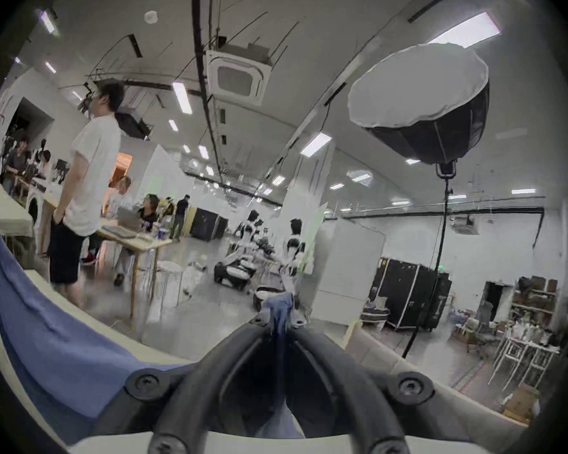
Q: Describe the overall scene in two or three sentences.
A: This is a large indoor workspace with white walls, a pale ceiling and many bright overhead lights. People stand and sit around tables on the left, while robotic machines stand in the middle distance and a big studio light on a stand rises on the right. Dark gripper fingers and blue fabric are visible in the foreground.
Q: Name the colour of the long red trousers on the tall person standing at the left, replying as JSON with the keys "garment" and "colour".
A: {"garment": "shorts, not long trousers", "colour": "black, not red"}
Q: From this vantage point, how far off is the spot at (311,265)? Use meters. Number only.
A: 3.35
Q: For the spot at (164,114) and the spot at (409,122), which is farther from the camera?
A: spot at (164,114)
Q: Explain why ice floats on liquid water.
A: Ice floats because water expands as it freezes, making ice less dense than liquid water.
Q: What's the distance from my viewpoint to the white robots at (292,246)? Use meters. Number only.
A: 2.65
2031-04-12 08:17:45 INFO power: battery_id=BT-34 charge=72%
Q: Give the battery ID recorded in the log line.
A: BT-34
